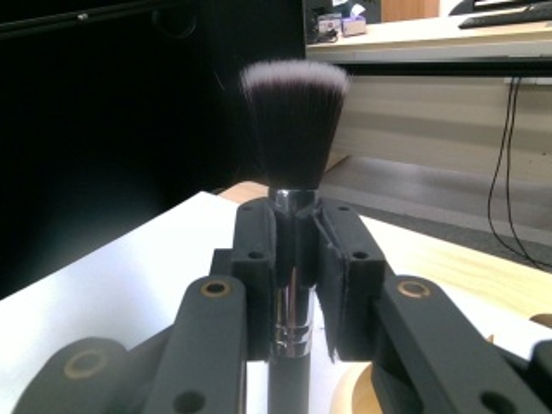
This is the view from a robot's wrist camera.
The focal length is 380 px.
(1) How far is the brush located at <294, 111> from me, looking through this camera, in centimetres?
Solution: About 8 centimetres
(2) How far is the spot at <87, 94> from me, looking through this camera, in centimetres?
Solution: About 114 centimetres
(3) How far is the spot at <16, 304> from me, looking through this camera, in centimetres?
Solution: About 48 centimetres
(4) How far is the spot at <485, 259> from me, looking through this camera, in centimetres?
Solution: About 46 centimetres
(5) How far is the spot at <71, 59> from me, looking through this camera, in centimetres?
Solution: About 110 centimetres
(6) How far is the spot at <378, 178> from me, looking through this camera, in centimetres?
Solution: About 201 centimetres
